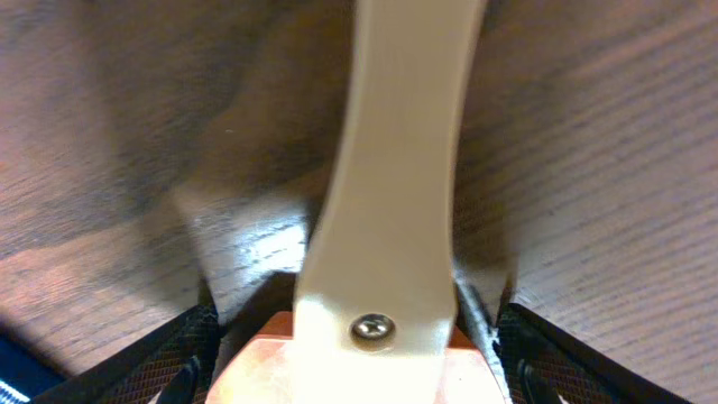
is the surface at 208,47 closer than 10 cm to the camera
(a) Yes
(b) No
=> a
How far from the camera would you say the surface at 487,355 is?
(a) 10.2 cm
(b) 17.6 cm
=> a
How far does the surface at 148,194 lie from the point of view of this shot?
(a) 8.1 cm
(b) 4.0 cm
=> a
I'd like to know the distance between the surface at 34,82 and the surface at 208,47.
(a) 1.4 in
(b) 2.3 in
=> a
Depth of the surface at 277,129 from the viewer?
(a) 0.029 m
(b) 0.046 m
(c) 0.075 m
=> c
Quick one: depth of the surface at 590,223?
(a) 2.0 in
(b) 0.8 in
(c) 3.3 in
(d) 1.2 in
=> c
